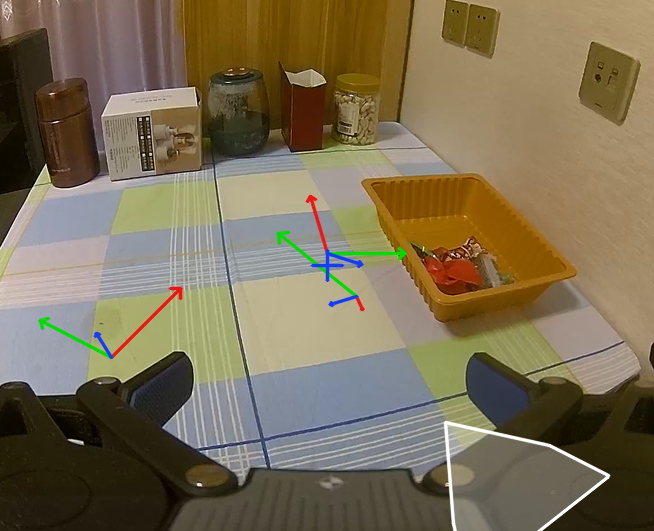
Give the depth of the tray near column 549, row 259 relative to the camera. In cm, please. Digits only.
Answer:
51
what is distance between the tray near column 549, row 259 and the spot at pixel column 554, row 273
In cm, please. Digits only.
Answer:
2
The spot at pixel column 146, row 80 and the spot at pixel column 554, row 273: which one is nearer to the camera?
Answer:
spot at pixel column 554, row 273
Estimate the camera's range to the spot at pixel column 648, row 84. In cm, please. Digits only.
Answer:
36
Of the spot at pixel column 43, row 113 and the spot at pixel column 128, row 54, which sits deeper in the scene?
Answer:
spot at pixel column 128, row 54
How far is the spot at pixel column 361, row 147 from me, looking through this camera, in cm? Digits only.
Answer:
88
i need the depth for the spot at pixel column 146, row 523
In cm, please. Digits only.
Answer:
5
